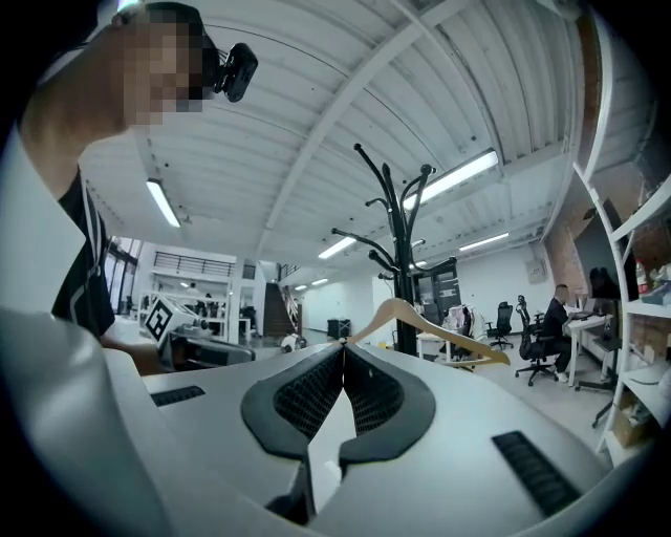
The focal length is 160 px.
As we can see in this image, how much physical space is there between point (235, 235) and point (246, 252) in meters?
0.641

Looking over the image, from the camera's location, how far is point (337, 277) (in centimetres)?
564.0

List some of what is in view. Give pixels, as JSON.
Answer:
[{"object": "hanger", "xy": [421, 321]}]

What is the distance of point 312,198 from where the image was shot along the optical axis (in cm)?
229.2

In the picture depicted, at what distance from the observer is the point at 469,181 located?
1.737 m

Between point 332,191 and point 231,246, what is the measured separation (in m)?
3.206

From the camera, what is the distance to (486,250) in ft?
12.568

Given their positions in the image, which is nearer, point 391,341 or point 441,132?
point 441,132

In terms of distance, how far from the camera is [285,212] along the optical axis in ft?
8.457

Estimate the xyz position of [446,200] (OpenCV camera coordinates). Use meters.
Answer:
(1.602, -1.019, 2.081)

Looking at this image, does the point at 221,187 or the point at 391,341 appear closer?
the point at 221,187

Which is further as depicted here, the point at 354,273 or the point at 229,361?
the point at 354,273

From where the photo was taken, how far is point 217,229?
291.7 centimetres

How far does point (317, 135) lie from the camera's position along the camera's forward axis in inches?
45.42

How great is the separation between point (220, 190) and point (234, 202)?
0.337m

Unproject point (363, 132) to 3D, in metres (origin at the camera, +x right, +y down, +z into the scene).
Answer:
(0.214, -1.348, 1.302)

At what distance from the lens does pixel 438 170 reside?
5.500 ft

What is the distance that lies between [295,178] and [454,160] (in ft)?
6.386
